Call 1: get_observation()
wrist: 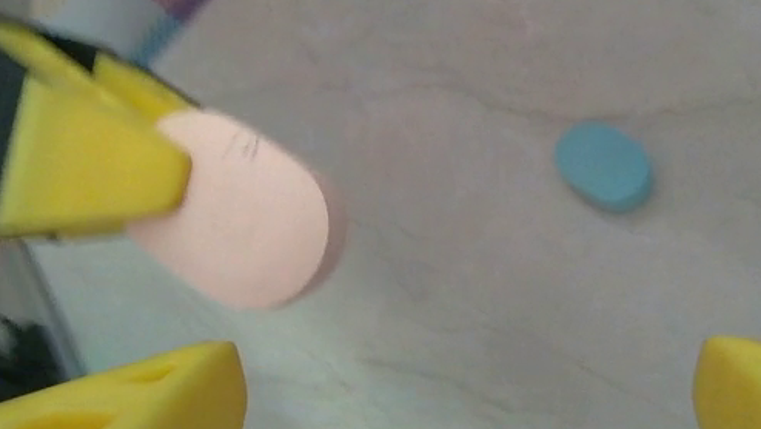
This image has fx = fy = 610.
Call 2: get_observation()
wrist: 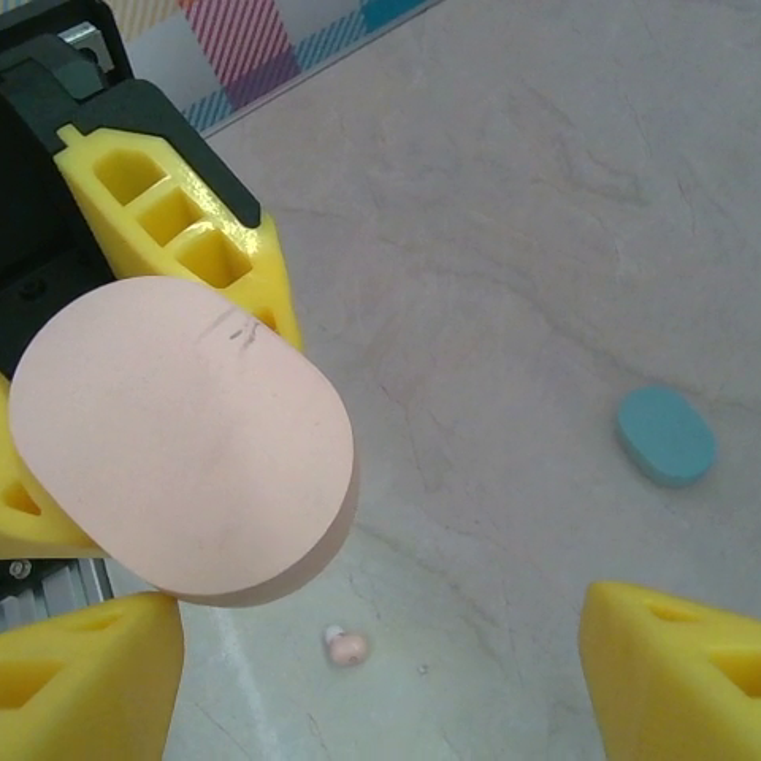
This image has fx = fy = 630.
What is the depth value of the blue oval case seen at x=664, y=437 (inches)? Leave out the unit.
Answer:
13.9
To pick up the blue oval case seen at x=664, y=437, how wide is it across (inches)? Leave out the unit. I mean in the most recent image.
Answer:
2.4
